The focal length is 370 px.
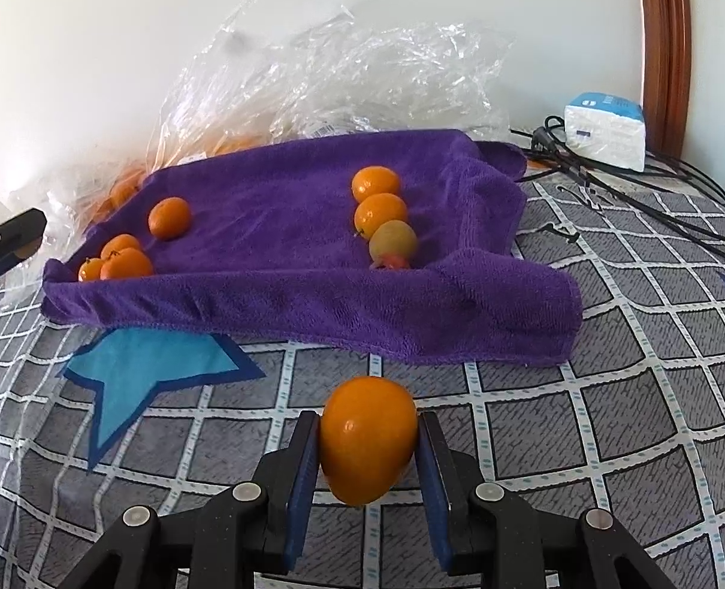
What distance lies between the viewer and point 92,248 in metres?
0.27

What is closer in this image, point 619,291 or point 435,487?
point 435,487

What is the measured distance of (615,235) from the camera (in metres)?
0.21

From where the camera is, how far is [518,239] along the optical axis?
217 mm

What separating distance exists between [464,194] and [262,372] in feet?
0.48

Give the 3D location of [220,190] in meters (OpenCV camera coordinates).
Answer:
(-0.144, -0.108, 0.350)

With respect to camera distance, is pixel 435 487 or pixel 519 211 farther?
pixel 519 211

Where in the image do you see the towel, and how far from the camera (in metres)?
(300, 256), 0.235 metres

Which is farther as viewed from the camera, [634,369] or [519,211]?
[519,211]

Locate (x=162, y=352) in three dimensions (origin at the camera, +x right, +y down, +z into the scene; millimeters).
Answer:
(-120, 32, 197)

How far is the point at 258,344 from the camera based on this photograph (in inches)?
7.38

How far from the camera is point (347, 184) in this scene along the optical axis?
1.004ft

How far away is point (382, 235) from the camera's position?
0.20 meters

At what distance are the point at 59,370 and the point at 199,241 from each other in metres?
0.15

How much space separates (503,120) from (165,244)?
35.8cm

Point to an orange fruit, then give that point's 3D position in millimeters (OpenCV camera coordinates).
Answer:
(368, 439), at (2, 41, 99)

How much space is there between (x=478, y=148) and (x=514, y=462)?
24.6 cm

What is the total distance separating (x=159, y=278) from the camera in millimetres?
189

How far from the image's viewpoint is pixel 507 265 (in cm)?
14.1

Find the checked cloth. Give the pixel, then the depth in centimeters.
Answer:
(570, 436), 11.8 centimeters
